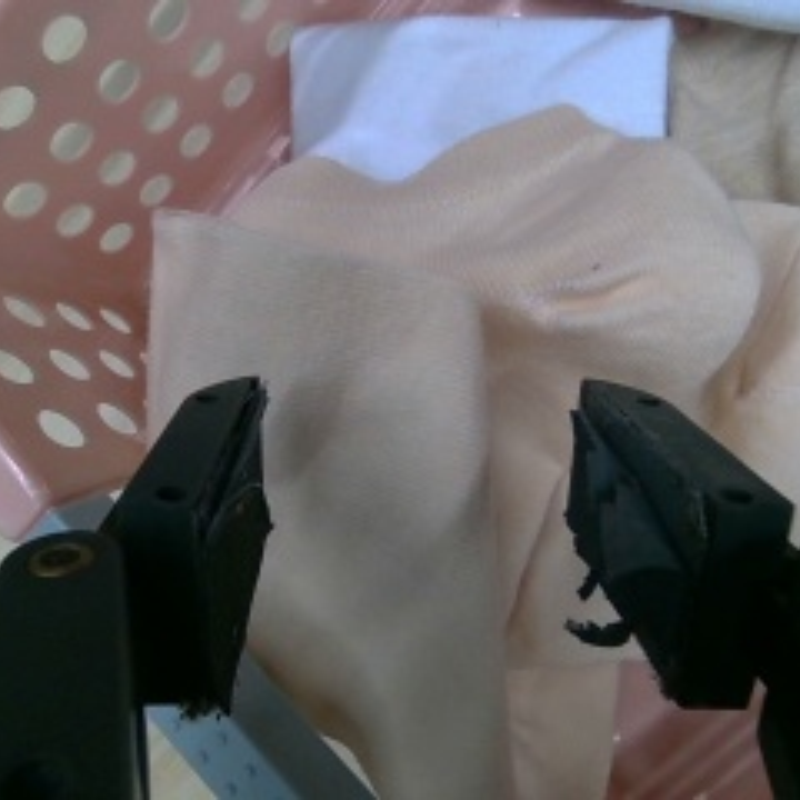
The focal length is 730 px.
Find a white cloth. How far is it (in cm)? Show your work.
Pixel: (405, 85)
Edges: (296, 102), (666, 88)
Apparent size = √((666 - 296)² + (102 - 88)²) = 370 px
Actual size ≈ 7.9 cm
Distance from the camera = focal length × actual size / apparent size = 730 × 7.9 / 370 = 15.6 cm
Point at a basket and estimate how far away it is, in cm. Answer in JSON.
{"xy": [88, 111], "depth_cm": 14.0}
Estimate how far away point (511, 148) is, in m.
0.133
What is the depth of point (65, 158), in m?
0.144
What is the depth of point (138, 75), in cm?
14.3
